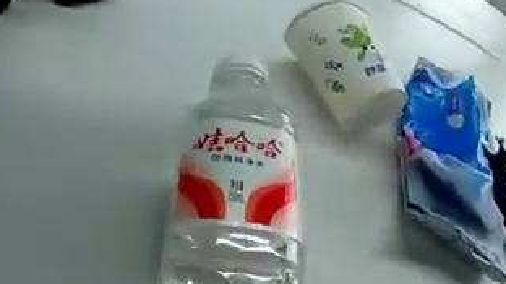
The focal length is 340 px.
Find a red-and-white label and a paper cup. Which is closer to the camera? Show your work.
Red-and-white label: pixel (237, 179), depth ≈ 12.0 cm
Paper cup: pixel (331, 41), depth ≈ 20.9 cm
Comparison: 12.0 < 20.9
Closer: red-and-white label
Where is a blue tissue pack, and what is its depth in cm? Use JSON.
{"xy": [446, 135], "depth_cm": 23.1}
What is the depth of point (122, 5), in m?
0.262
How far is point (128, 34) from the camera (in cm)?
24.1
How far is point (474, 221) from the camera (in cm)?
20.0
